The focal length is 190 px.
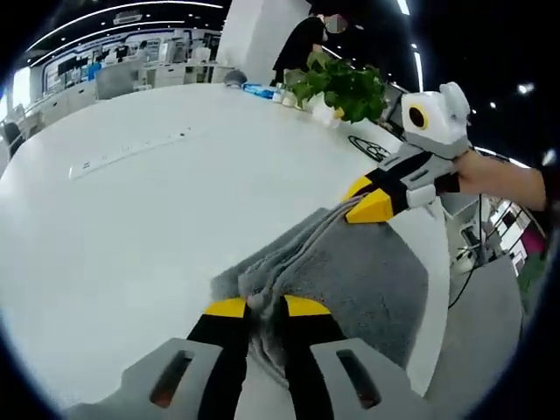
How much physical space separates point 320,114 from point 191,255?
666mm

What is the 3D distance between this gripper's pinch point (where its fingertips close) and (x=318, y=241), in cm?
5.6

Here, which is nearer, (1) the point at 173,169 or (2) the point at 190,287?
(2) the point at 190,287

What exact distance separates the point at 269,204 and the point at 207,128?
9.71 inches

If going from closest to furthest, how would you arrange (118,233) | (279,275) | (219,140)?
1. (279,275)
2. (118,233)
3. (219,140)

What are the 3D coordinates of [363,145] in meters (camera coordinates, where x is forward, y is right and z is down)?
(0.591, 0.329, -0.246)

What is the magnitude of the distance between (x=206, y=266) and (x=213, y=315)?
0.081 meters

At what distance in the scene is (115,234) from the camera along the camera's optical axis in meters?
0.144

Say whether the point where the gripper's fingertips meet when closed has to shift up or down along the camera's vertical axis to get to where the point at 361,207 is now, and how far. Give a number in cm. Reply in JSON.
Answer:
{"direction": "up", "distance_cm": 5.5}

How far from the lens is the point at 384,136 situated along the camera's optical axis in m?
1.004

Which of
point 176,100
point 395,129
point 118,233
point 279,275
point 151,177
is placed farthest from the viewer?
point 395,129

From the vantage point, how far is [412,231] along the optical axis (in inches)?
11.95

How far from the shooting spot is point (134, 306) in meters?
0.108

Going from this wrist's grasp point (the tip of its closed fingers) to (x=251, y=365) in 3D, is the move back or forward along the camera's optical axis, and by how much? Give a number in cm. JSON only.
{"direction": "back", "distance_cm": 3.1}

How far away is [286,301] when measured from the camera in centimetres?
9.8

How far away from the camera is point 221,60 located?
2.439 metres

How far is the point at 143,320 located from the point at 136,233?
92 millimetres

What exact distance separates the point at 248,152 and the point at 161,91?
61.6 centimetres

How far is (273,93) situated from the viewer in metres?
0.679

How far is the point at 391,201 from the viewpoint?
147mm

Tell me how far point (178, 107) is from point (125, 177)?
342 millimetres

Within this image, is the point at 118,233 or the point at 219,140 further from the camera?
the point at 219,140

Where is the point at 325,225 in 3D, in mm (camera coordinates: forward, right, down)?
(162, 46, 11)

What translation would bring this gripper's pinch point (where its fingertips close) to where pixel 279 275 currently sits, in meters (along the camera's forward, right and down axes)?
(-0.003, 0.006, -0.008)

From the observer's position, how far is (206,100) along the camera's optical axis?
505mm

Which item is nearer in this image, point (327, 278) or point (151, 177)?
point (327, 278)

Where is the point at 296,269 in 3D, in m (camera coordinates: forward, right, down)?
(0.132, 0.016, 0.042)
